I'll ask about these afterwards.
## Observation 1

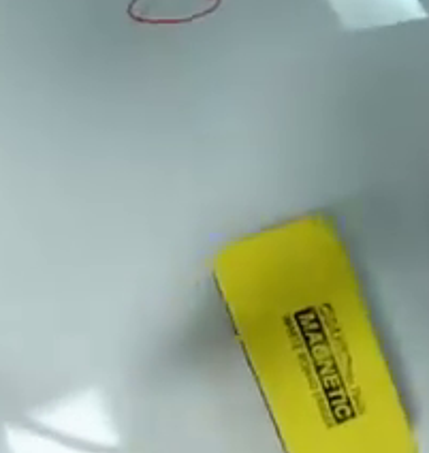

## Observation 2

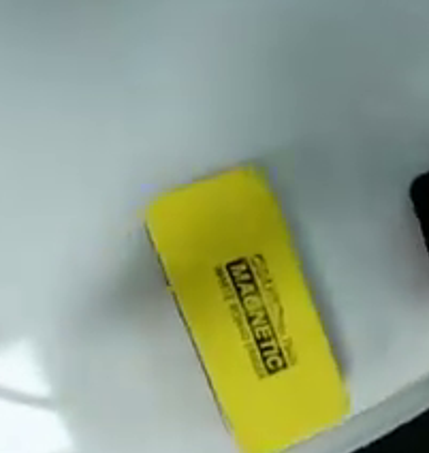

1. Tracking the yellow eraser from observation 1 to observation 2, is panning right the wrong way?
Yes.
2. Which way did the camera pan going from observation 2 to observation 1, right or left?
Left.
